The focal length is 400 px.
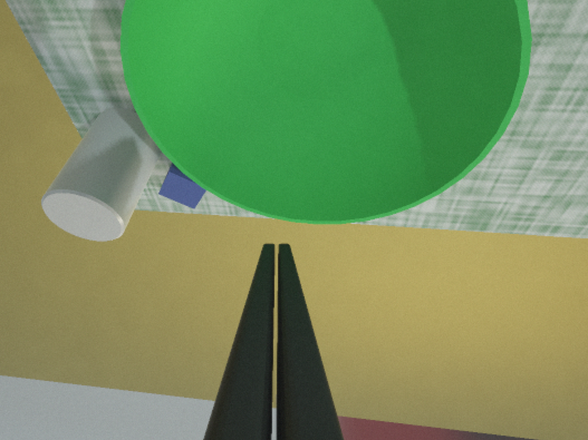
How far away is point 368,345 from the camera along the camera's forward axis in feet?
8.918

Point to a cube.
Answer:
(181, 188)

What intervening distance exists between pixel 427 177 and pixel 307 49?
9.0 cm

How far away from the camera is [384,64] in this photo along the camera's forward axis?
7.89 inches

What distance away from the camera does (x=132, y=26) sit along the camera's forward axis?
5.72 inches

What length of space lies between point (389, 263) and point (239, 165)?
5.825 ft

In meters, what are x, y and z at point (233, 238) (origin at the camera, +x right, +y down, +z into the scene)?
(-0.289, 0.089, 1.887)

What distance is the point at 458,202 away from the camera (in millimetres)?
282

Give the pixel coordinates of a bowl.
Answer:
[326,65]

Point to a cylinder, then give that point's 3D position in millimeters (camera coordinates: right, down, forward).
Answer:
(103, 177), at (-103, -23, 210)

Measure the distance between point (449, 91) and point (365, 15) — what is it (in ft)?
0.176

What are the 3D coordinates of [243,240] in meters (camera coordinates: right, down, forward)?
(-0.240, 0.094, 1.886)

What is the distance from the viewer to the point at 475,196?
0.276 meters

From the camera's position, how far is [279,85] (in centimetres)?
21.6

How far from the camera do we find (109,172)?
0.703 feet

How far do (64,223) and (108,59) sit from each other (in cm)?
9.7

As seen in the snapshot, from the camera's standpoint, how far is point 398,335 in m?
2.543
